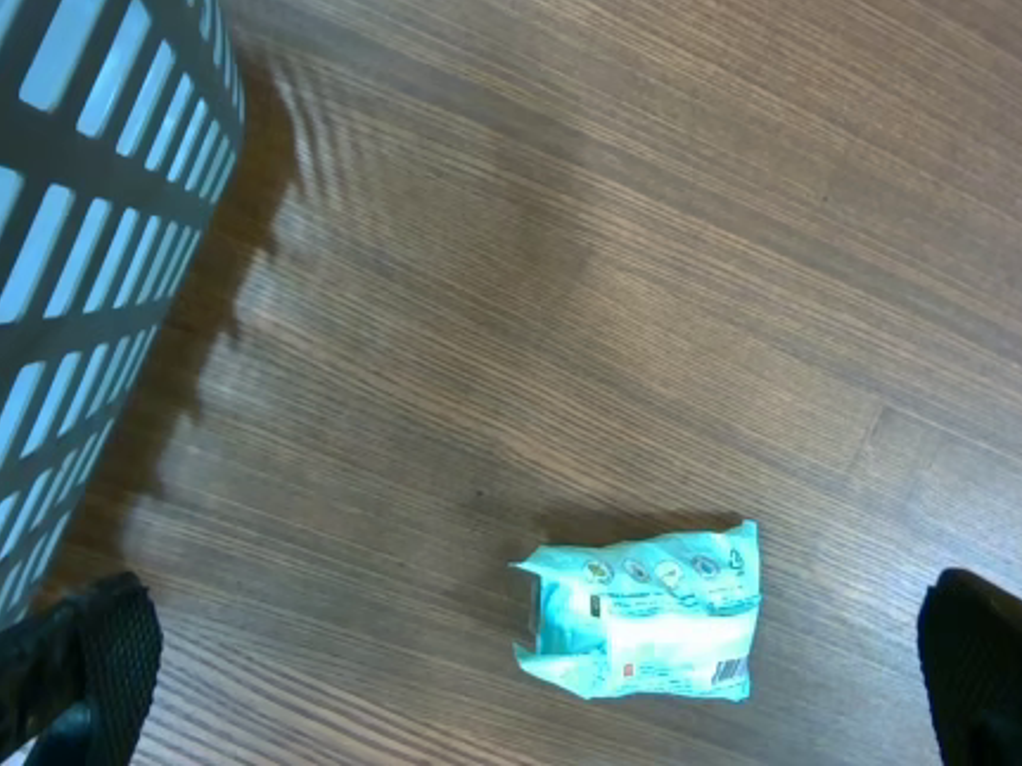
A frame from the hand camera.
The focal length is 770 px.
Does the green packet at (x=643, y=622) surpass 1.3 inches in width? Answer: yep
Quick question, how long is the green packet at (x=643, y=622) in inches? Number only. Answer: 3.8
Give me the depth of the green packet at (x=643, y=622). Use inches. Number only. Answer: 12.4
